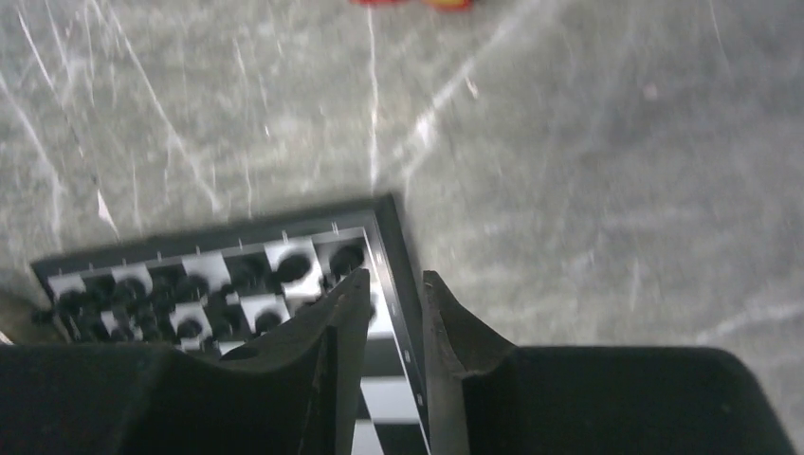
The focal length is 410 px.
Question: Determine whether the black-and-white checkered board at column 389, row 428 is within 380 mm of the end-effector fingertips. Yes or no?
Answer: Yes.

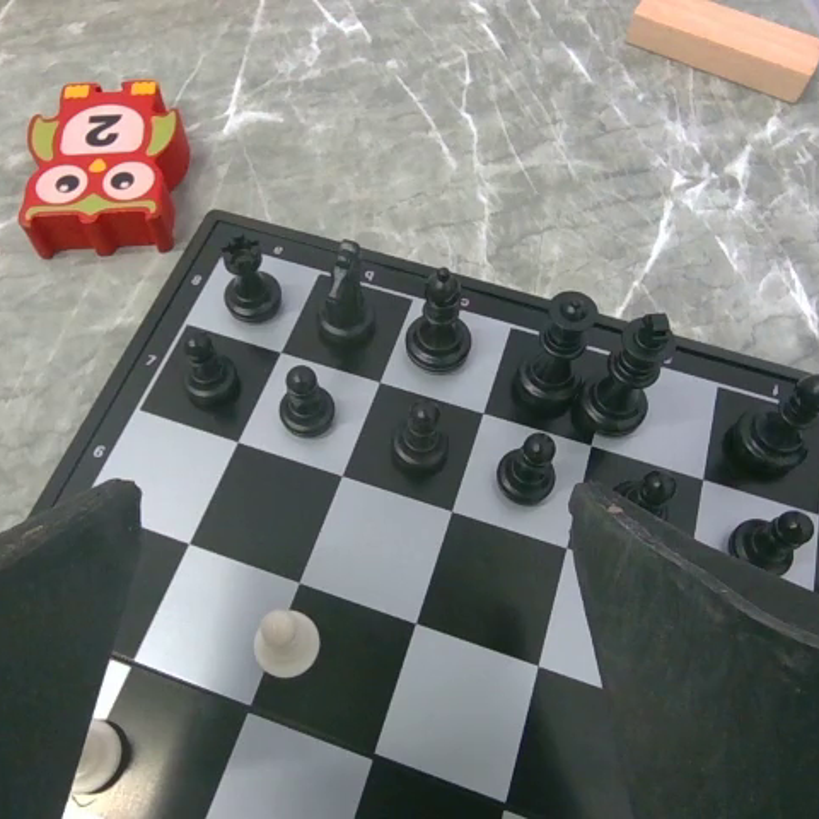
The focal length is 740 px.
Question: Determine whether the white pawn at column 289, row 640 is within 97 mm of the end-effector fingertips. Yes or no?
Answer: Yes.

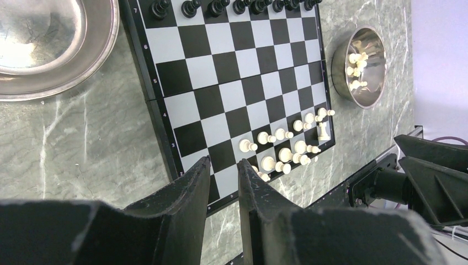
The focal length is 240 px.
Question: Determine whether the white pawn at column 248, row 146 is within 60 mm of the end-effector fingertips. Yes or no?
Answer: No.

